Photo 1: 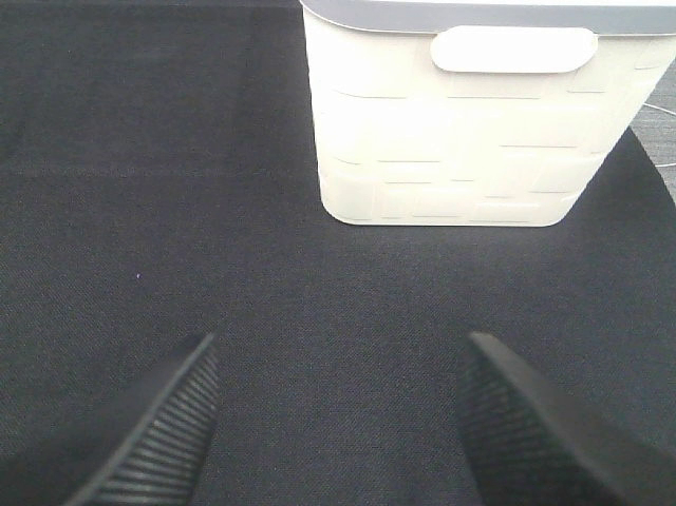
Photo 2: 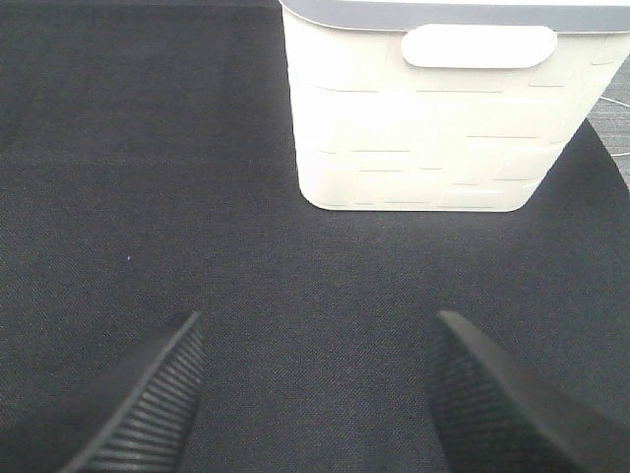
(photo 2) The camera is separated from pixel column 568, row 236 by 436 mm.
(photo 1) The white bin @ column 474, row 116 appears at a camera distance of 347 mm.
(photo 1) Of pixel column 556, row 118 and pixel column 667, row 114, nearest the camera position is pixel column 556, row 118.
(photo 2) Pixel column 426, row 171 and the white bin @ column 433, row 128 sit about 50 mm from each other.
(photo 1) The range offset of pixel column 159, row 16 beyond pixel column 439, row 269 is 219 mm.
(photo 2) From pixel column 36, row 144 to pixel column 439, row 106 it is 393 mm.
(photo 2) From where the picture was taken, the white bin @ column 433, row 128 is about 364 mm away.
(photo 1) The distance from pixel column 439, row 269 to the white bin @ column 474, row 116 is 130 mm.
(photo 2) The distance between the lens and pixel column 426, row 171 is 405 mm.
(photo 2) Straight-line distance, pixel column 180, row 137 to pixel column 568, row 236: 380 mm.
